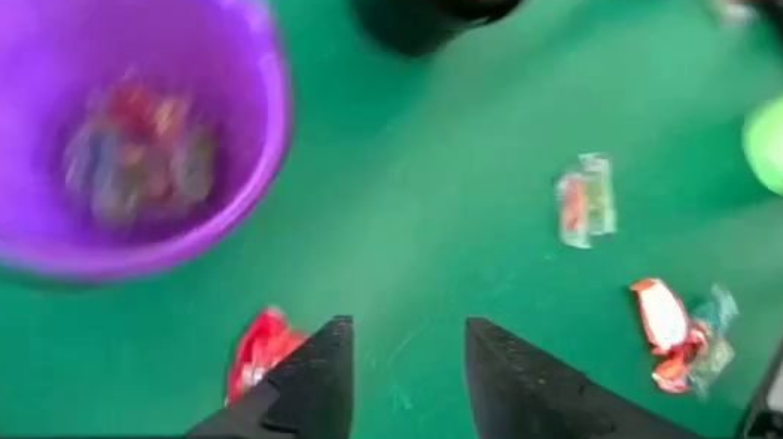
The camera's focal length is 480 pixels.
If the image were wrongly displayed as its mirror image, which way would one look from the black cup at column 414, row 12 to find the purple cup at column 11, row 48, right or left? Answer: right
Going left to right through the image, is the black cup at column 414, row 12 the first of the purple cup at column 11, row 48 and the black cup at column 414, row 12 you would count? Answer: no
